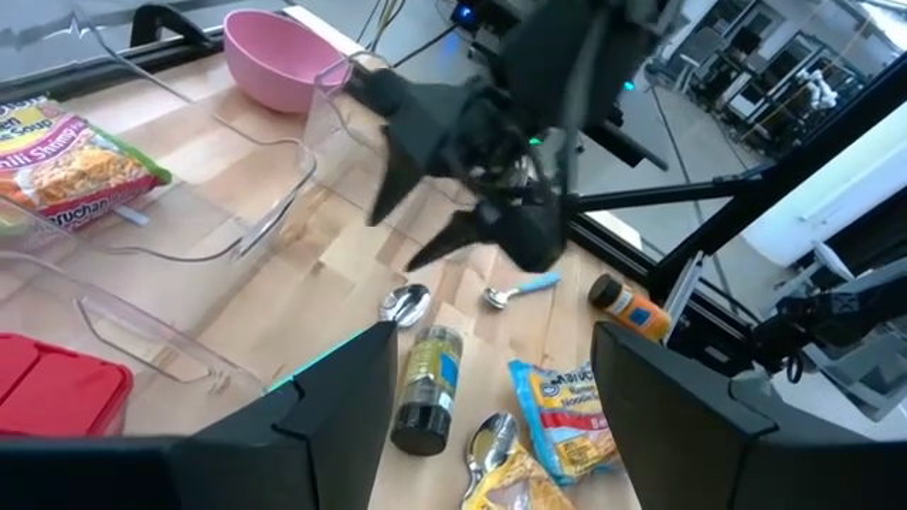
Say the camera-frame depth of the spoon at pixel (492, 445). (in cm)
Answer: 38.5
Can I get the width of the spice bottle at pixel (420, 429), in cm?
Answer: 4.1
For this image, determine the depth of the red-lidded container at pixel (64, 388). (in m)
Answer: 0.209
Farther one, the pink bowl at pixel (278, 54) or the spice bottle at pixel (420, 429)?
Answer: pink bowl
